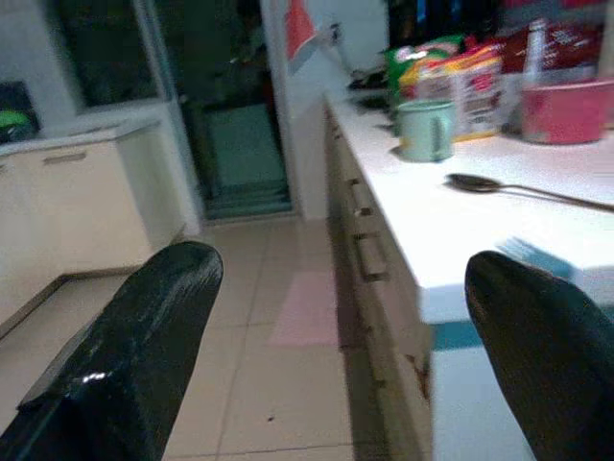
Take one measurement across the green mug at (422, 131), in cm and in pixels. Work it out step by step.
True size ≈ 7.6 cm
Opposite edges: (399, 131), (452, 131)
Size in the image = 452 - 399 = 53 px
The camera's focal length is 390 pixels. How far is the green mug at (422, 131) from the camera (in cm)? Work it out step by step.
Depth = focal length × true size / size in the image = 390 × 7.6 / 53 = 55.9 cm
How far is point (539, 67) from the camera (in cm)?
60.7
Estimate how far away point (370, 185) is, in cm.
51.1
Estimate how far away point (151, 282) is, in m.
0.073
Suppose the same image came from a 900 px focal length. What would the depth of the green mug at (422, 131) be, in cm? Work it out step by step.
Depth = focal length × true size / size in the image = 900 × 7.6 / 53 = 129.1 cm
